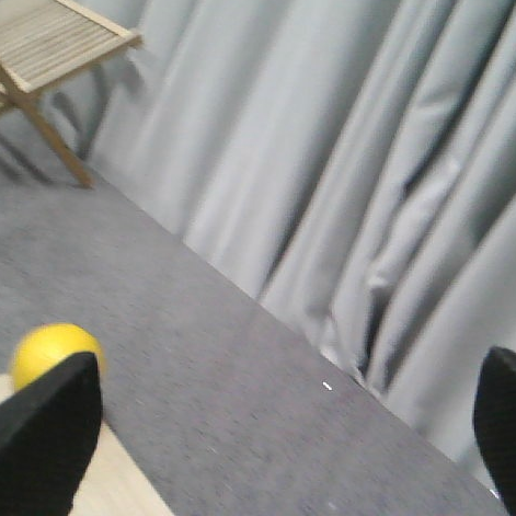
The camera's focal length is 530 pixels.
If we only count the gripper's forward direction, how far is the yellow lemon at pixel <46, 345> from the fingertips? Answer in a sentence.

Projected onto the approach axis, the distance from the fingertips to the yellow lemon at pixel <46, 345> comes to 25.5 cm.

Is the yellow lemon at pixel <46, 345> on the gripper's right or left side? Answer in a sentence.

Relative to the gripper, the yellow lemon at pixel <46, 345> is on the left.

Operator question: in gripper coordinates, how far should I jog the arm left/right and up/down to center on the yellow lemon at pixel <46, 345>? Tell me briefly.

You'd move 18.5 cm to the left and 14.4 cm down.

